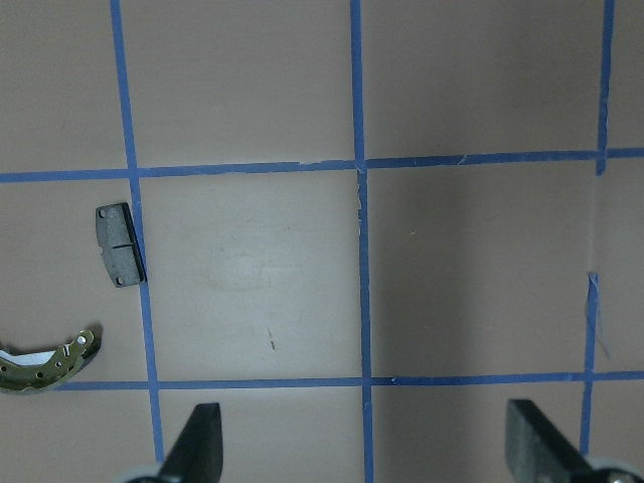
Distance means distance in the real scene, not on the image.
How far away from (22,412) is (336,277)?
400mm

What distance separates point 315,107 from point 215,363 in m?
0.30

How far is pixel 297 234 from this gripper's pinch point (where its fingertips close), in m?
0.35

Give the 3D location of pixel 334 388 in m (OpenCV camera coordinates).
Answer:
(0.011, 0.163, 0.522)

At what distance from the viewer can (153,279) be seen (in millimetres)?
510

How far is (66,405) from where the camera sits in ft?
1.76

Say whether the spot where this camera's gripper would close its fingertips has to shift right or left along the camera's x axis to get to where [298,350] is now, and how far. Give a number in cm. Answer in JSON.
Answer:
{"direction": "left", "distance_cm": 4.2}

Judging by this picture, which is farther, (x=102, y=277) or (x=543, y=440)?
(x=102, y=277)

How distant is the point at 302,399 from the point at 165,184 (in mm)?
280

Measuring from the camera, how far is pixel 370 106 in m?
0.47

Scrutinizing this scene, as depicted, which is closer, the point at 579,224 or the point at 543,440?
the point at 543,440

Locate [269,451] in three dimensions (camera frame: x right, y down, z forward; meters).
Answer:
(-0.064, 0.239, 0.537)

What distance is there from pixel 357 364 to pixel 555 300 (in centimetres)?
22.3

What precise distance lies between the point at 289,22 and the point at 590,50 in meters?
0.30

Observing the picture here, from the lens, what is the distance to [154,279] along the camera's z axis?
1.674 ft

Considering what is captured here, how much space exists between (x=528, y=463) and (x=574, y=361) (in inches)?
17.36

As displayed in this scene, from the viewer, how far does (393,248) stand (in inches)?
19.50

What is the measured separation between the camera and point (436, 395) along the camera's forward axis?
51.9cm

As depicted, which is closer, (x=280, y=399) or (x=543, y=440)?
(x=543, y=440)

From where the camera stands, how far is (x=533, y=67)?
18.16 inches

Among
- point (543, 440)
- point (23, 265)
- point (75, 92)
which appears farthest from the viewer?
point (23, 265)

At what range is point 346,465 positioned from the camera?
0.54 metres

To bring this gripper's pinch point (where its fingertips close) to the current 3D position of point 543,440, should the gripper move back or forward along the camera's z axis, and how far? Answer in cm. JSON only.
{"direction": "back", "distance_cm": 4.1}

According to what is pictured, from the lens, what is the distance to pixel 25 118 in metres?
0.49

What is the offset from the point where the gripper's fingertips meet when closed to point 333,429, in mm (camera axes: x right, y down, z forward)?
(-2, 153, 370)

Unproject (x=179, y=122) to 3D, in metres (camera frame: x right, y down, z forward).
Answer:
(-0.150, -0.125, 0.483)

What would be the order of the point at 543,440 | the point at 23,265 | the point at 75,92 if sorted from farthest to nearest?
the point at 23,265 > the point at 75,92 > the point at 543,440
